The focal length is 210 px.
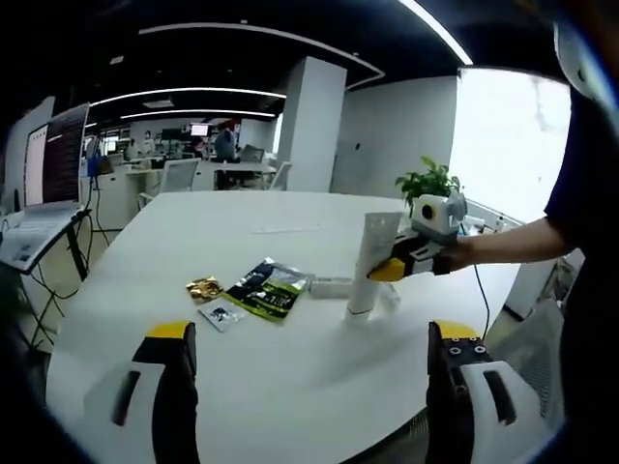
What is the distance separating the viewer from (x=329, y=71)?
8.177 ft

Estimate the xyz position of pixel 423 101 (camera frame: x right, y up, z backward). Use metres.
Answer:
(1.566, 1.860, -2.184)

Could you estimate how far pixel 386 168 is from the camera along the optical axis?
2.970m

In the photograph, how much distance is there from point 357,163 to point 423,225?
353.8 centimetres

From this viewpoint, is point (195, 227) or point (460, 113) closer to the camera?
point (195, 227)

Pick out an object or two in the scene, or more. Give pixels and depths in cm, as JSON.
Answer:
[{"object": "white table", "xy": [290, 388], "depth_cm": 18.9}, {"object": "gold sachet", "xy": [203, 287], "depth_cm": 32.4}, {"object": "white squeeze tube", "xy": [372, 259], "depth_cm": 25.2}, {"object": "green-and-black pouch", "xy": [266, 287], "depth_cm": 35.9}, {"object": "small pale sachet", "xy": [221, 313], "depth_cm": 28.0}, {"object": "potted plant", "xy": [428, 182], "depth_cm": 89.5}]

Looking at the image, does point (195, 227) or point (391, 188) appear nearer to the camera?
point (195, 227)

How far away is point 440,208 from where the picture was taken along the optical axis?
0.256 metres

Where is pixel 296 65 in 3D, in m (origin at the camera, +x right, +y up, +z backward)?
(-0.284, 2.782, -2.575)

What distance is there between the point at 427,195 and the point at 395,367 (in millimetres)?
261

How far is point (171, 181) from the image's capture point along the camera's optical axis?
138.3 centimetres

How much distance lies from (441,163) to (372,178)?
4.211 ft

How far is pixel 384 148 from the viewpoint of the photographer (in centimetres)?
296.0

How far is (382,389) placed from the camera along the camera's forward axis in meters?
0.192

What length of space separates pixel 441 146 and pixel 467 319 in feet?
8.376

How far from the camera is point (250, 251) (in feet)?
1.575

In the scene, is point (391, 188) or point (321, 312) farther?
point (391, 188)

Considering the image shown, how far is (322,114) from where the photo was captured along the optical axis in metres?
2.765
